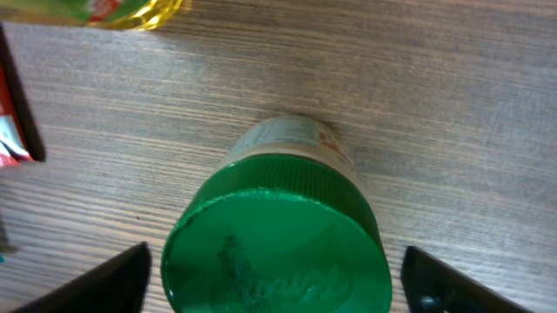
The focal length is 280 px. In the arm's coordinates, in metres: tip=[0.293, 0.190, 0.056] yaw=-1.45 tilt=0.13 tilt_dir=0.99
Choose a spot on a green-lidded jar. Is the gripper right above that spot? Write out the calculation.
Green-lidded jar: at (273, 251)
Spot straight below the gripper: (288, 177)
Offset right in the picture ≈ 0.001 m
Offset up in the picture ≈ 0.017 m (measured in the arm's xy plane; from this camera angle, the point appears below the landing spot)
Picture right, in the arm's axes = (cos(yaw), sin(yaw)) = (cos(-1.45), sin(-1.45)) = (0.121, -0.993)
Picture up, in the arm's axes = (-sin(yaw), cos(yaw)) = (0.993, 0.121)
Move = offset right · picture right + offset up · picture up = 0.001 · (0.121, -0.993) + 0.017 · (0.993, 0.121) = (0.017, 0.001) m
Target = tip + move = (0.293, 0.190) + (0.017, 0.001) = (0.310, 0.191) m
Length of the move = √(0.017² + 0.001²) = 0.017 m
Lined up (within 0.02 m)? 0.017 < 0.02, so yes
